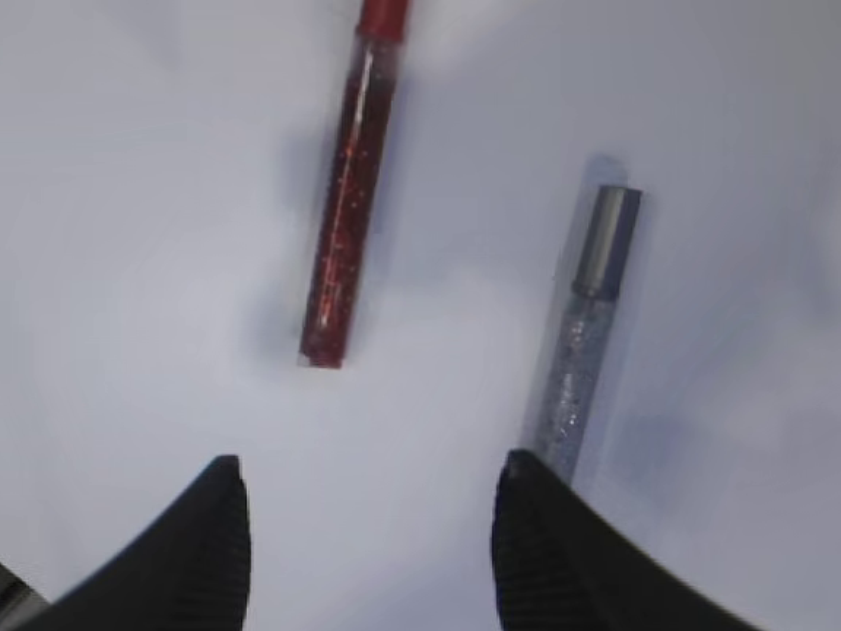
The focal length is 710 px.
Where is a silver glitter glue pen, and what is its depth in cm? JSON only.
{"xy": [586, 317], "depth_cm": 21.2}
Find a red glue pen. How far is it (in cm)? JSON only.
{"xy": [375, 62], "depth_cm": 20.1}
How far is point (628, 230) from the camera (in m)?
0.210
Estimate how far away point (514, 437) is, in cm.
23.7
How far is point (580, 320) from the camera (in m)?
0.213
